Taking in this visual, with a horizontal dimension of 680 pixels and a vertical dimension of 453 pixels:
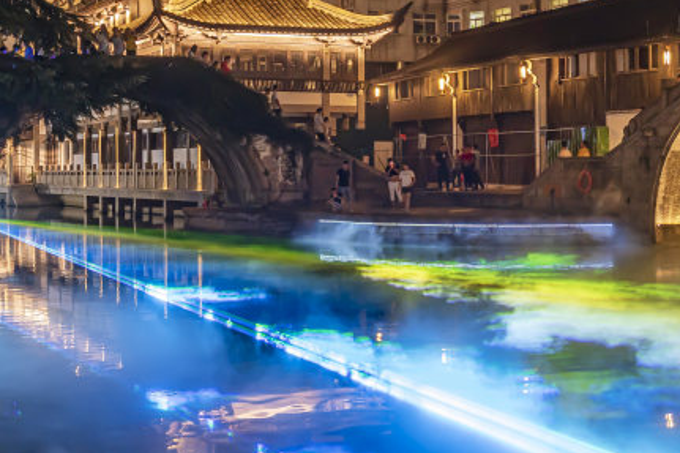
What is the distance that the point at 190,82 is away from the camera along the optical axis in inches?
1614

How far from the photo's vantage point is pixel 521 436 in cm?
1038

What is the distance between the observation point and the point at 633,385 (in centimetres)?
1275

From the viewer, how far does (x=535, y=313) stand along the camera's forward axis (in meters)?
19.2

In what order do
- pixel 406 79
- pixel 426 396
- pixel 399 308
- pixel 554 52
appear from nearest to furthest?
pixel 426 396 < pixel 399 308 < pixel 554 52 < pixel 406 79

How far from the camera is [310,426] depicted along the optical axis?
10.9 meters

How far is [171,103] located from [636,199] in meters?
16.8

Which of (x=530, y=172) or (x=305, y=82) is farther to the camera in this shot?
(x=305, y=82)

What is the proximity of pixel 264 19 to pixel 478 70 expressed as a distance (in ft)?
36.4

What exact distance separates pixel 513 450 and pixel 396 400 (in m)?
2.39

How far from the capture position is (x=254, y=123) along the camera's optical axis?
138ft

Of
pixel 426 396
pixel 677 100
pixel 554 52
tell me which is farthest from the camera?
pixel 554 52

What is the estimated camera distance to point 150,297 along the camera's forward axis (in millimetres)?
22040

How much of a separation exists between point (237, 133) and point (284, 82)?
13826mm

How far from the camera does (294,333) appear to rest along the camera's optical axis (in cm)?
1702

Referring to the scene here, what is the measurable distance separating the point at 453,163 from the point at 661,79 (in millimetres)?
9863

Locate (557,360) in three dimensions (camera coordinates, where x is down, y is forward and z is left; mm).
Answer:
(1610, 14441, -2615)

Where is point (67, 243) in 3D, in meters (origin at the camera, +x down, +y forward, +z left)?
(0.56, 38.92, 8.61)

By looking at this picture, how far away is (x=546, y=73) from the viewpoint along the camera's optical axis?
4489 centimetres

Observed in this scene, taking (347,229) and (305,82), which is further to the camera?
(305,82)

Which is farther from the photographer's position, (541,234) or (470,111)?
(470,111)

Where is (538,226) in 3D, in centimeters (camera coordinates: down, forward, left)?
(0, 3048, -502)

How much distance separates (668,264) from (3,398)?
62.6 feet
